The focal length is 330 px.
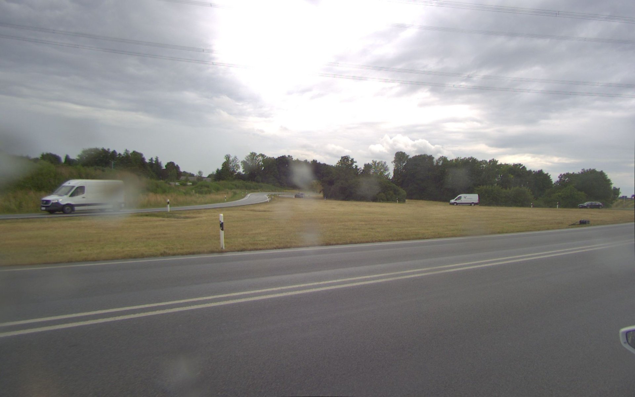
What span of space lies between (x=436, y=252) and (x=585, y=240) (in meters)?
8.08

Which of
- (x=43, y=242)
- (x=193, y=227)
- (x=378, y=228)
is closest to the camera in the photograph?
(x=43, y=242)

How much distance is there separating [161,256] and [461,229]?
50.1 ft

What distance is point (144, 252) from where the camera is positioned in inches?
339

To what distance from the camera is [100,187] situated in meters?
26.7

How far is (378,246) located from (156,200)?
37.7 meters

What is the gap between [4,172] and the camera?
30.5 meters

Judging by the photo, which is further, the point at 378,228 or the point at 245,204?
the point at 245,204

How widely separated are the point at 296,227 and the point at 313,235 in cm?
282

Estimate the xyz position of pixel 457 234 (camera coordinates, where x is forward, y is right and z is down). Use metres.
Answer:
(14.86, 6.28, 1.45)

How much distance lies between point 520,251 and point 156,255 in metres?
10.5

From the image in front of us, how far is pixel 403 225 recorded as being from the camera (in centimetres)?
1865

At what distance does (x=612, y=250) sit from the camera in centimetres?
1052

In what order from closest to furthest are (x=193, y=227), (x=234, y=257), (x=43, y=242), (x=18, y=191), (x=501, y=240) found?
(x=234, y=257) → (x=43, y=242) → (x=501, y=240) → (x=193, y=227) → (x=18, y=191)

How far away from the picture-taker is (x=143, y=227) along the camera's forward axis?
48.8 feet

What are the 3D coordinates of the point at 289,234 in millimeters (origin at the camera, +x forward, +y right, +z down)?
(13691, -1264, 1362)

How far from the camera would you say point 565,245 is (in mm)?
11400

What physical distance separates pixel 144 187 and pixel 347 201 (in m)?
31.2

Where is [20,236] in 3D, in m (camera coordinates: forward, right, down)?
(11.06, -10.19, 1.15)

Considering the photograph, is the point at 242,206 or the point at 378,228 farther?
the point at 242,206

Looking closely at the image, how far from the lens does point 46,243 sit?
32.6 ft

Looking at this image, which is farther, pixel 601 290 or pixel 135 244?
pixel 135 244

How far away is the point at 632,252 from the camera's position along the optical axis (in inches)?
398
